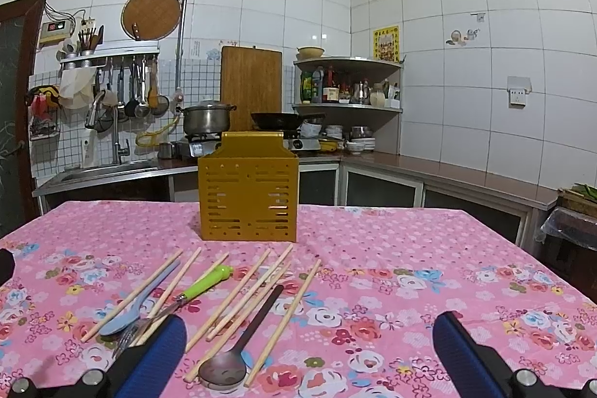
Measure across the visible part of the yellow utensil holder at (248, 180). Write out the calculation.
True span ≈ 15.1 cm
Edges: (199, 185), (298, 186)
Span in the image = √((298 − 199)² + (186 − 185)²) = 99 px
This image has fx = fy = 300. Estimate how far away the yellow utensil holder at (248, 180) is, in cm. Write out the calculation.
Depth = focal length × true span / span in the image = 300 × 15.1 / 99 = 45.8 cm
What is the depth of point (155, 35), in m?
1.305
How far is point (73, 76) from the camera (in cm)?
102.2
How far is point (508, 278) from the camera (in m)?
0.356
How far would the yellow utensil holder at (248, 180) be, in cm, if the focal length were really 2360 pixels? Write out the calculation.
Depth = focal length × true span / span in the image = 2360 × 15.1 / 99 = 360.0 cm
